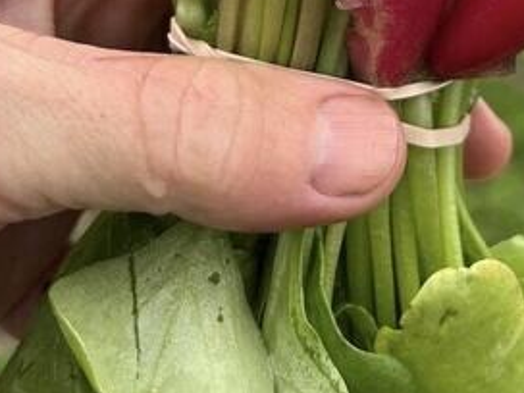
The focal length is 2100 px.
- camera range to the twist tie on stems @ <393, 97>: 35.6 centimetres
